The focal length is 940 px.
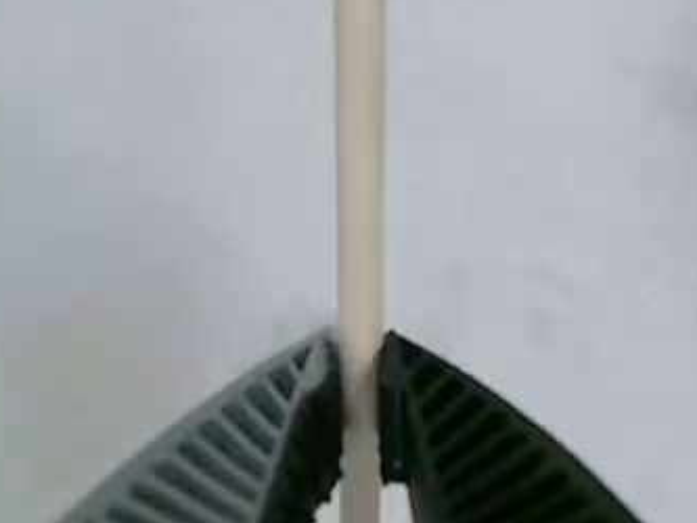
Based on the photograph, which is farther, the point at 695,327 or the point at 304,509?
the point at 695,327

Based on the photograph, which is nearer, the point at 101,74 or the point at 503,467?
the point at 503,467

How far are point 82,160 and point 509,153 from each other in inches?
5.26

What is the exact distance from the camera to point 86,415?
0.322 m

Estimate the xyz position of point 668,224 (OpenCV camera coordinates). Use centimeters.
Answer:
(8.2, -0.9, 23.9)

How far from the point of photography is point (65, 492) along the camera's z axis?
33.4 centimetres

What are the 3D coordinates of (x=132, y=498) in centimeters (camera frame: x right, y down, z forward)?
(-2.2, 2.4, 10.0)

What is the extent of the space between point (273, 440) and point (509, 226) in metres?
0.157

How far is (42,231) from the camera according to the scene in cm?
30.9

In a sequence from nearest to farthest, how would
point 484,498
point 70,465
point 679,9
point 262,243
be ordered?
point 484,498, point 679,9, point 262,243, point 70,465

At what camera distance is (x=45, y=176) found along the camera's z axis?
30.3 centimetres

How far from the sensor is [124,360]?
1.020 feet

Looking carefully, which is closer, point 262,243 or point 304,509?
point 304,509

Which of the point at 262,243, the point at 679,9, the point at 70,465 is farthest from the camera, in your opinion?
the point at 70,465

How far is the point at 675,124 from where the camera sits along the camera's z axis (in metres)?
0.231

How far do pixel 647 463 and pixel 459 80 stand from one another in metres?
0.116

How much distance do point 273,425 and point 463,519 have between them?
0.026 m

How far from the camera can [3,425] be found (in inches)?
13.23

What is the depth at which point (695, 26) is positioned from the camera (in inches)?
8.79

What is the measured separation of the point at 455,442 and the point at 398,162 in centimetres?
15.7

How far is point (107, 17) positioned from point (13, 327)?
0.363 feet

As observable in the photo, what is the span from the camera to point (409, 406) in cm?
11.8

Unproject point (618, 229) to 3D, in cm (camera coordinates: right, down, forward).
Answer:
(7.1, -0.8, 24.4)
